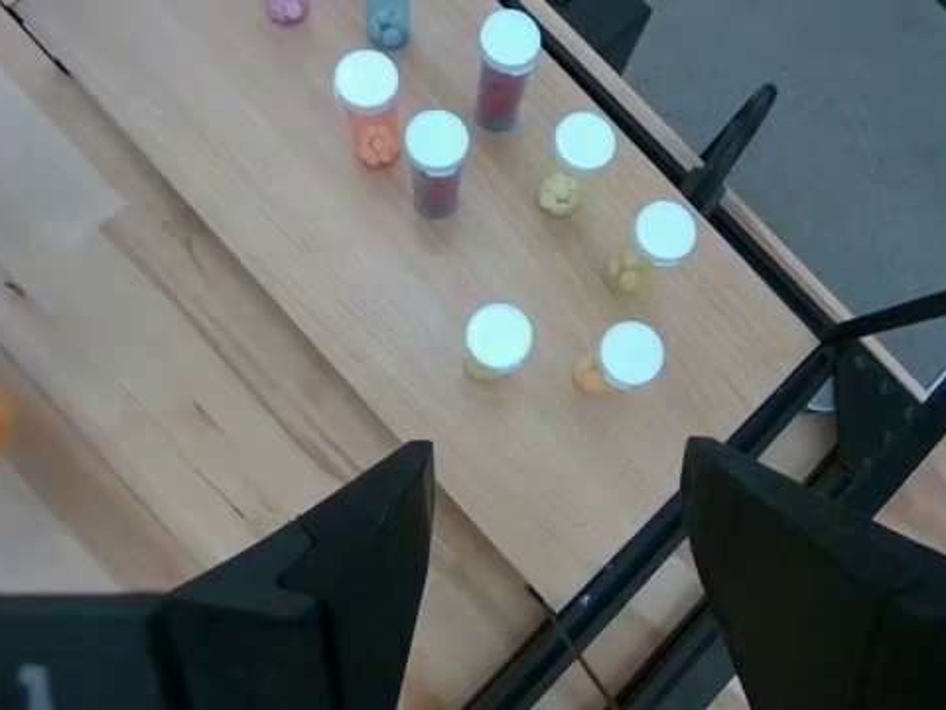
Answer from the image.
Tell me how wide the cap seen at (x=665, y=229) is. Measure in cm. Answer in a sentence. The breadth of the cap seen at (x=665, y=229) is about 2.6 cm.
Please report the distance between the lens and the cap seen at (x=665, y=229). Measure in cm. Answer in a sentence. Along the camera's viewing axis, the cap seen at (x=665, y=229) is 27.0 cm out.
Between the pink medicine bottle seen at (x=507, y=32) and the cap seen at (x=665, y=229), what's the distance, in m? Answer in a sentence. The pink medicine bottle seen at (x=507, y=32) and the cap seen at (x=665, y=229) are 0.109 m apart.
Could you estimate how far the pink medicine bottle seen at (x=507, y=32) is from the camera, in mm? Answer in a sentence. From the viewpoint of this photo, the pink medicine bottle seen at (x=507, y=32) is 276 mm away.
